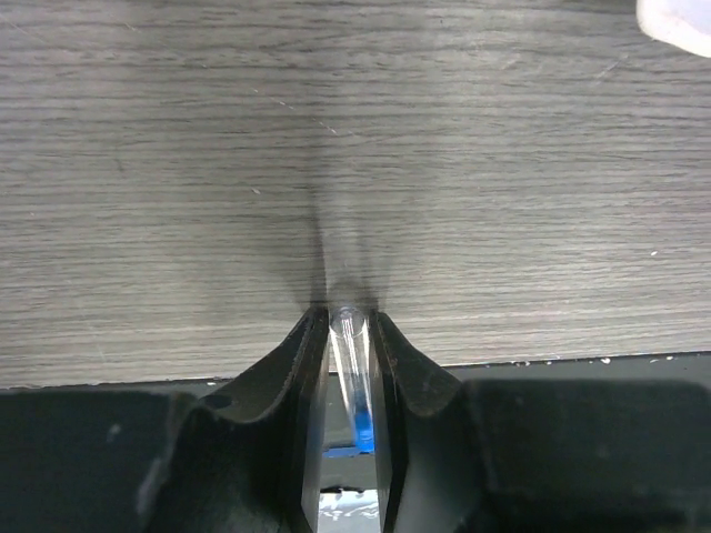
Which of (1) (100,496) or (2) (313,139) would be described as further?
(2) (313,139)

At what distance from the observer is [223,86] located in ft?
0.324

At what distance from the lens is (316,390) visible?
0.103m

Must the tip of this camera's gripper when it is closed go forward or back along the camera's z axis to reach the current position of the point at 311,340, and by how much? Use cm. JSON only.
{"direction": "back", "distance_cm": 3.5}

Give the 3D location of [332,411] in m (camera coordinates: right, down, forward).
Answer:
(-0.010, 0.061, 0.188)

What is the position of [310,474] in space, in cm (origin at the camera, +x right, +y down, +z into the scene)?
(-1.0, 4.4, 9.3)

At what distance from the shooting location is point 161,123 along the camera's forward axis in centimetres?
10.3

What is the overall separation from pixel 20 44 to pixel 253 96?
4.7 cm

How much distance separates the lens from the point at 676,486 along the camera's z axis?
3.0 cm

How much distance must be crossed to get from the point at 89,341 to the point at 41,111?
8.1 cm

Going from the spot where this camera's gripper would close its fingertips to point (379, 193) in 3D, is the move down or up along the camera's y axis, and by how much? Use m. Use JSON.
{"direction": "up", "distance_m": 0.039}

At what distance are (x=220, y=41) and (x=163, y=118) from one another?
0.023m

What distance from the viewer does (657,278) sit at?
0.513 ft

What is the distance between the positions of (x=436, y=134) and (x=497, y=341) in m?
0.093

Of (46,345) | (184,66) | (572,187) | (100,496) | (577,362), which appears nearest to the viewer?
(100,496)

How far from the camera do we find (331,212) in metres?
0.124

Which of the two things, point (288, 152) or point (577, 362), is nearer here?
point (288, 152)

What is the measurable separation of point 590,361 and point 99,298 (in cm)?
19.2

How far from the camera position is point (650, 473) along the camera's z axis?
3.1cm

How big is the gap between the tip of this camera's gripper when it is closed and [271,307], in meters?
0.026

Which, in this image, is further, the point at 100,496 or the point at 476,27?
the point at 476,27

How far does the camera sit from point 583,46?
0.331 feet

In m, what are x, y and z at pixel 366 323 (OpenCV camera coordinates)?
(0.003, 0.019, 0.155)

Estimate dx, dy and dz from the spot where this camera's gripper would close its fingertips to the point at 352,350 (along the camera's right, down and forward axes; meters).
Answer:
(0.002, 0.012, 0.013)

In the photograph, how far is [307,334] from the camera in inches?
4.65

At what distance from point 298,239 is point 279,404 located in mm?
66

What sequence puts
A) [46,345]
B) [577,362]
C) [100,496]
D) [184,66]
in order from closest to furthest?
[100,496] < [184,66] < [46,345] < [577,362]
